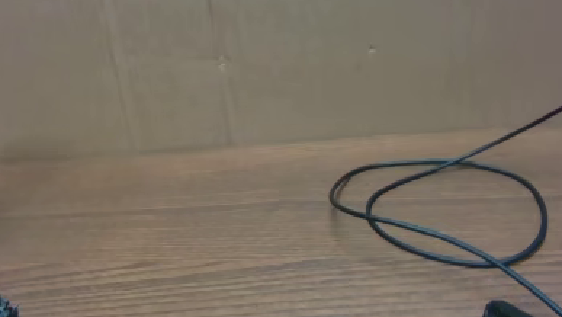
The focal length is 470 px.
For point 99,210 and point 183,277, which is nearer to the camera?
point 183,277

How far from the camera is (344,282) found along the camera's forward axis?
0.38 meters

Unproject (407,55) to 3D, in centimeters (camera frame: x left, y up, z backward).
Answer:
(-15.2, 12.4, -57.8)

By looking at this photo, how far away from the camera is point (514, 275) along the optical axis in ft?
1.18

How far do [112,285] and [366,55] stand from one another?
0.39 metres

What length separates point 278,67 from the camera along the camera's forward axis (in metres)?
0.60

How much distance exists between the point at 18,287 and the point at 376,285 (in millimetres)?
320

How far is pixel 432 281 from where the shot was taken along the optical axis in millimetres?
367

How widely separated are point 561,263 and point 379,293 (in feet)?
0.45

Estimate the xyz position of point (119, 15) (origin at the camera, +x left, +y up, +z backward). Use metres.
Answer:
(0.209, 0.185, -0.593)

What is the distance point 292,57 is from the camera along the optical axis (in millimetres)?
593

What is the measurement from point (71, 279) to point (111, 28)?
0.34 meters

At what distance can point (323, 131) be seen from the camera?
24.74 inches

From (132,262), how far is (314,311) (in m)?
0.18

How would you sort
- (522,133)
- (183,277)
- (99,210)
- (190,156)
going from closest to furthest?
(183,277) < (99,210) < (522,133) < (190,156)

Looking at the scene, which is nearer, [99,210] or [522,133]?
[99,210]

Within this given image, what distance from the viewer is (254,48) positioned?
594 millimetres

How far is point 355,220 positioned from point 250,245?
10.1 cm

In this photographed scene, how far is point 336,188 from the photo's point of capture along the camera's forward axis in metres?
0.51

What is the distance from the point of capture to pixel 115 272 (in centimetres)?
42.2

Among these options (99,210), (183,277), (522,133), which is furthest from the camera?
(522,133)

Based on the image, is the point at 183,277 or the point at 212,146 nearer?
the point at 183,277

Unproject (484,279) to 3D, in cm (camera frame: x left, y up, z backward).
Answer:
(-15.1, -9.0, -36.1)
